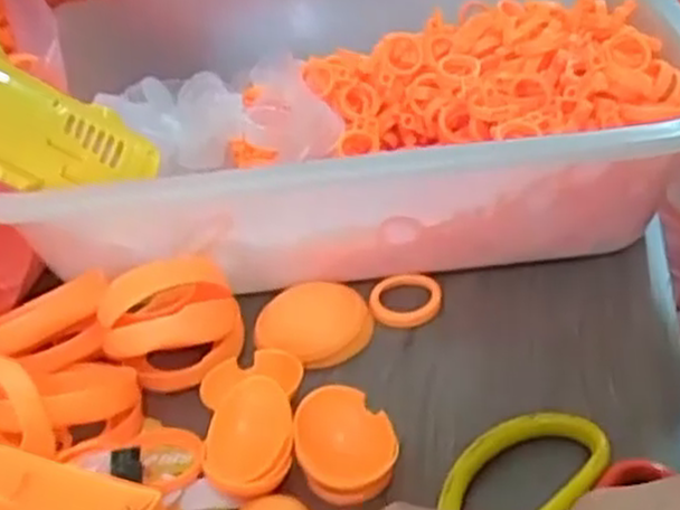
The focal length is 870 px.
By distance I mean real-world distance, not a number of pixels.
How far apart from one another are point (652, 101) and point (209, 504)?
27.2 centimetres

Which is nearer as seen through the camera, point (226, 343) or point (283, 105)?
point (226, 343)

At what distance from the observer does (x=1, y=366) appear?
1.098ft

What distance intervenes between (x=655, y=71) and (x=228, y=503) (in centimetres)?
28.3

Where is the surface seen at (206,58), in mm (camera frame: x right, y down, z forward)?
(-95, -140, 618)

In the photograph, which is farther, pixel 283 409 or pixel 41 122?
pixel 41 122

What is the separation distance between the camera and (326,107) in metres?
0.490

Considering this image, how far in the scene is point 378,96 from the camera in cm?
49.6

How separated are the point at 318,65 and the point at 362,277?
14.0 centimetres

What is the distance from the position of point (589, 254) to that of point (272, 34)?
0.297 m

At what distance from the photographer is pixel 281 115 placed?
50.2 centimetres

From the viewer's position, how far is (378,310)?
1.388 feet

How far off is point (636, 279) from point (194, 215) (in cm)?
22.0

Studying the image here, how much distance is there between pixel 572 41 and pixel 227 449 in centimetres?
27.3

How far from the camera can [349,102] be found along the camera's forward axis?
1.642 ft

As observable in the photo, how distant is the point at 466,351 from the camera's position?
403 mm

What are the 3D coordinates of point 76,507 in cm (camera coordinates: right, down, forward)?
(-8.4, 8.1, 28.5)

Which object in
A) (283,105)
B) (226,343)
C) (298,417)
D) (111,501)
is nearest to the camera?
(111,501)

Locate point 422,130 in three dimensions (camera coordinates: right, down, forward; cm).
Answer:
(4.7, -7.1, 49.0)

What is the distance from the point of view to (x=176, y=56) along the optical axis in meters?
0.612

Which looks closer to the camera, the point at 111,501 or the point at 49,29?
the point at 111,501

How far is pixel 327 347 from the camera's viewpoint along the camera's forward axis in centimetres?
40.2

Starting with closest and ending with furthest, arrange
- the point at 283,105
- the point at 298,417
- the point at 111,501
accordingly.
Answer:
1. the point at 111,501
2. the point at 298,417
3. the point at 283,105
